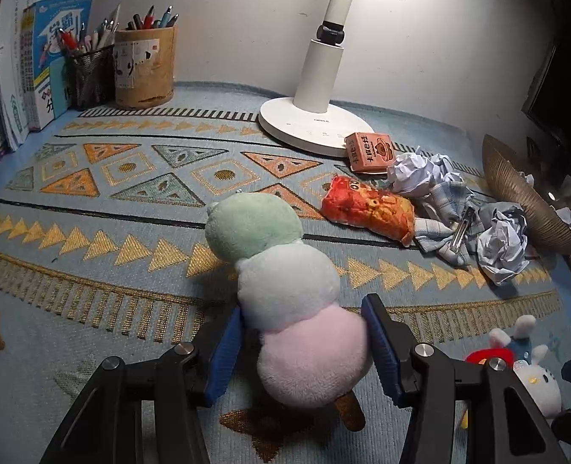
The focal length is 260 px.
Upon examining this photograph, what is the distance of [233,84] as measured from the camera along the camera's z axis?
1.225 feet

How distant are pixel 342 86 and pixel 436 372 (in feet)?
1.40

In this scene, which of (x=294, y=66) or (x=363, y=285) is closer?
(x=363, y=285)

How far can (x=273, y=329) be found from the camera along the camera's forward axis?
0.328 ft

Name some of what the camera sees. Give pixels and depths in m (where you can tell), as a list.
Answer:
- metal clip [462,227]: 0.201 m
- small orange box [368,151]: 0.259 m
- checked cloth [445,202]: 0.210 m
- cat [530,377]
- orange snack-bag plush [368,211]: 0.202 m

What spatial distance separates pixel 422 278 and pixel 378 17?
38.4 cm

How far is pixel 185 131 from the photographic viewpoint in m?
0.28

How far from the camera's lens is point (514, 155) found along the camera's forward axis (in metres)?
0.35

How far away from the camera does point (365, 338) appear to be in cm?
9.8

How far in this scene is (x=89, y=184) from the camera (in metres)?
0.19

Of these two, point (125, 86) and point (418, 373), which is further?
point (125, 86)

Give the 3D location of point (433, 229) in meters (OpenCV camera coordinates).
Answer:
(0.133, -0.002, 0.209)

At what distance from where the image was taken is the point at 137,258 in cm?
15.3

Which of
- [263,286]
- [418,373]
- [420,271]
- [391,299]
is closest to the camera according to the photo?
[418,373]

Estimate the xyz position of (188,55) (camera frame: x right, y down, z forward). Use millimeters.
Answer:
(-161, -283, 330)

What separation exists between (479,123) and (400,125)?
195 mm

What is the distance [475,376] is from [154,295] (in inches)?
6.37

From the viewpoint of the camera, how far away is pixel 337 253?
18.8 centimetres
